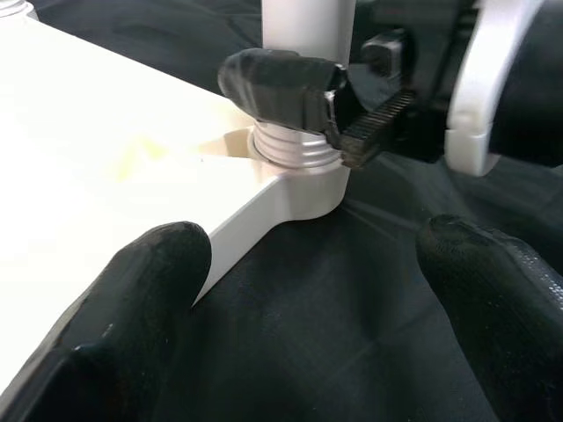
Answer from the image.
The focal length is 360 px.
1. am i right that the corner socket near (303,180) is further from camera than point (465,323)
Yes or no?
yes
2. Depth reading at point (478,197), in centimetres? Round it.
18
3. Say the depth of point (415,102). Answer in centimetres. Round it.
10
4. Quick one: point (486,190) or point (210,182), which is farther out from the camera?
point (486,190)
5. Please give distance of point (210,182) from point (478,197). Answer in centimetres. Round it.
13
